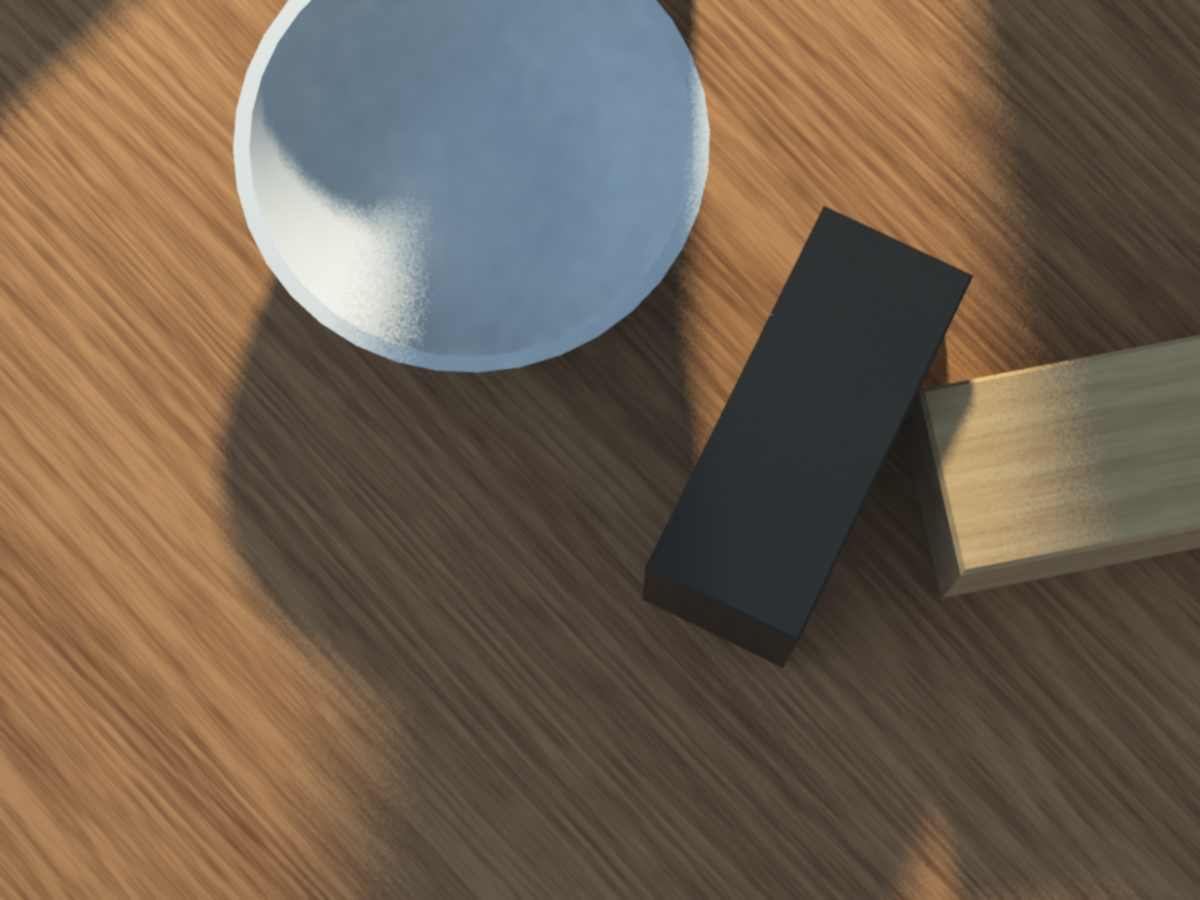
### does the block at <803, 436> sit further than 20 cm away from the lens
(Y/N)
Y

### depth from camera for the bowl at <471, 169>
approximately 50.4 cm

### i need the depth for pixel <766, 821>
approximately 48.2 cm

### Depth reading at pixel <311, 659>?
approximately 48.9 cm

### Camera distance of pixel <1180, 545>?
approximately 48.2 cm

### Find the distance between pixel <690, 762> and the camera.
approximately 48.4 cm

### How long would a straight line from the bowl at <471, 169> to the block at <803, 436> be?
approximately 9.5 cm

